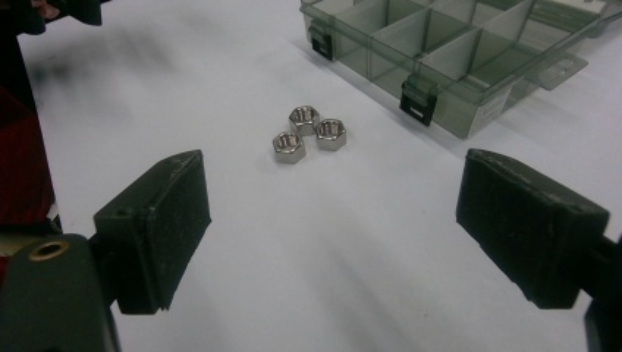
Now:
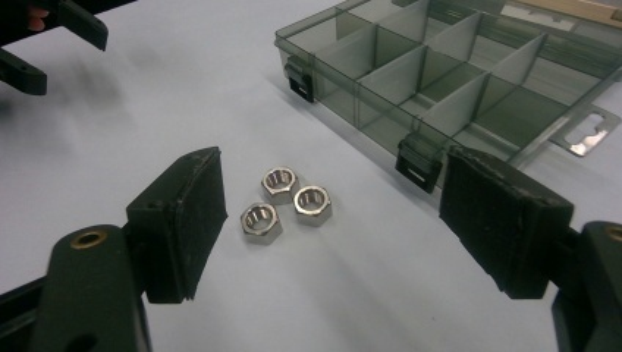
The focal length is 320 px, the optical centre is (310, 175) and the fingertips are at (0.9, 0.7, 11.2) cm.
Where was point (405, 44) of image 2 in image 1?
[413, 9]
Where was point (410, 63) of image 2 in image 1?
[415, 23]
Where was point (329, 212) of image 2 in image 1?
[343, 140]
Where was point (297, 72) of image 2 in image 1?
[318, 33]
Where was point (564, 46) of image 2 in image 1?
[548, 10]
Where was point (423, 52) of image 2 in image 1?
[427, 13]
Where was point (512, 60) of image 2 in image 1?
[503, 19]
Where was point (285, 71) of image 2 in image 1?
[308, 33]
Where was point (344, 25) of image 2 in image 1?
out of view
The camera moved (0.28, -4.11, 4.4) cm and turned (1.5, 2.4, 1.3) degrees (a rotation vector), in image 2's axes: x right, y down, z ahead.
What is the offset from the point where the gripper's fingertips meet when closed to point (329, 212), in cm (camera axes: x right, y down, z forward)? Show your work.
Match in image 1: (343, 140)
Lens distortion: small
Without the rotation = (343, 140) rotated by (-1.5, -2.4, -1.3) degrees = (329, 148)
Shift in y = 148 - 212 = -64 px
Pixels from centre = 148 - 175 = -27 px
Depth = (focal length · move down - pixels from centre · move ahead) / shift = (320 · (-4.11) - (-27) · 4.4) / (-64) = (-1315.2 - (-118.8)) / (-64) = -1196.4 / (-64) = 18.7 cm
Right of the camera = (x - centre x) · depth / focal length = (329 - 310) · 18.7 / 320 = 1.1 cm
Down from the camera = (y - centre y) · depth / focal length = (212 - 175) · 18.7 / 320 = 2.2 cm
Offset = (right, down, depth) - fingertips = (1.1, 2.2, 18.7) - (0.9, 0.7, 11.2) = (0.2, 1.5, 7.5) cm
Is that point where the fingertips would close? no
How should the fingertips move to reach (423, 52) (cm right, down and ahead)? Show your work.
Match in image 1: (427, 13)
Lens distortion: small
Without the rotation = (427, 13) rotated by (-1.5, -2.4, -1.3) degrees = (407, 23)
Shift in y = 23 - 52 = -29 px
Pixels from centre = 23 - 175 = -152 px
Depth = (focal length · move down - pixels from centre · move ahead) / shift = (320 · (-4.11) - (-152) · 4.4) / (-29) = (-1315.2 - (-668.8)) / (-29) = -646.4 / (-29) = 22.3 cm
Right of the camera = (x - centre x) · depth / focal length = (423 - 310) · 22.3 / 320 = 7.9 cm
Down from the camera = (y - centre y) · depth / focal length = (52 - 175) · 22.3 / 320 = -8.6 cm
Offset = (right, down, depth) - fingertips = (7.9, -8.6, 22.3) - (0.9, 0.7, 11.2) = (7.0, -9.3, 11.1) cm
Is that point where the fingertips would close? no
